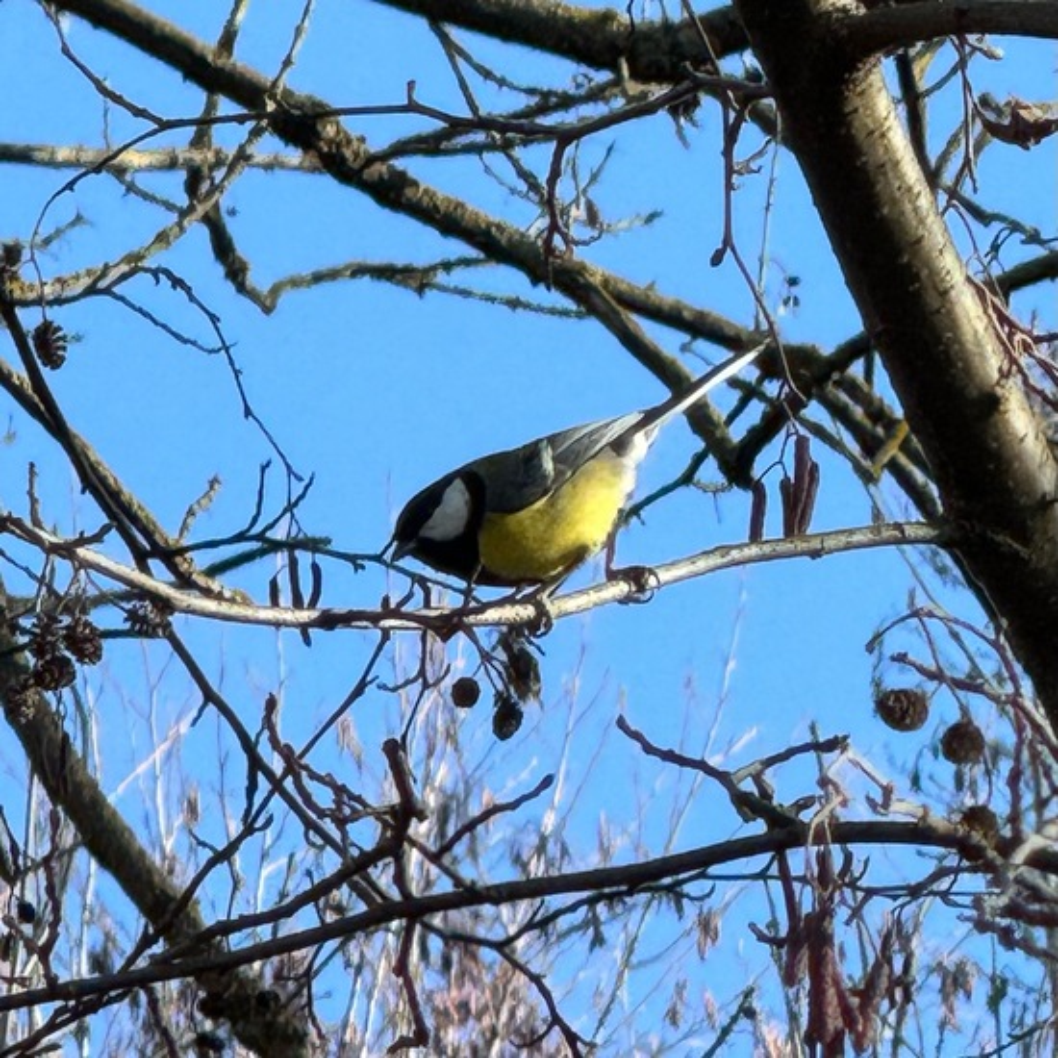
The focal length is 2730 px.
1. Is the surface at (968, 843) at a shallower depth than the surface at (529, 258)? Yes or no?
Yes
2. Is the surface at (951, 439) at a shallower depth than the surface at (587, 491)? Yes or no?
Yes
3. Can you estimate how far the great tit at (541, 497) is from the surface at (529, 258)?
Looks like 10.6 centimetres.
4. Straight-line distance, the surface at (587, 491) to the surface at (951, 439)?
I'd say 30.0 centimetres.
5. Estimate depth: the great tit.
About 86.3 centimetres from the camera.
